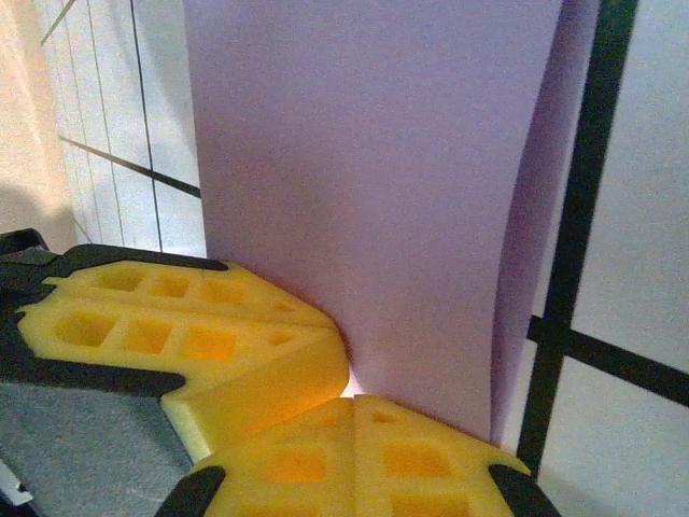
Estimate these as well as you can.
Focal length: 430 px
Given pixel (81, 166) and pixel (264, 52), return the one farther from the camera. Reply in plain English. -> Pixel (81, 166) is deeper.
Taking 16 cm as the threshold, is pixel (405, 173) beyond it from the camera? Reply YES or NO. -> NO.
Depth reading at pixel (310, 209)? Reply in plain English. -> 9.0 cm.
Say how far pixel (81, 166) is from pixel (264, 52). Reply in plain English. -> roughly 35.1 cm
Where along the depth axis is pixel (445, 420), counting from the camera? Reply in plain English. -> 7.3 cm, roughly.
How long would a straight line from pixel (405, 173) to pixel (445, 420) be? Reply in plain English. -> Best guess: 4.2 cm.
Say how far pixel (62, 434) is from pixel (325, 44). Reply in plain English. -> Looks like 7.9 cm.
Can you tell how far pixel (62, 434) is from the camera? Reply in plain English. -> 6.7 cm.
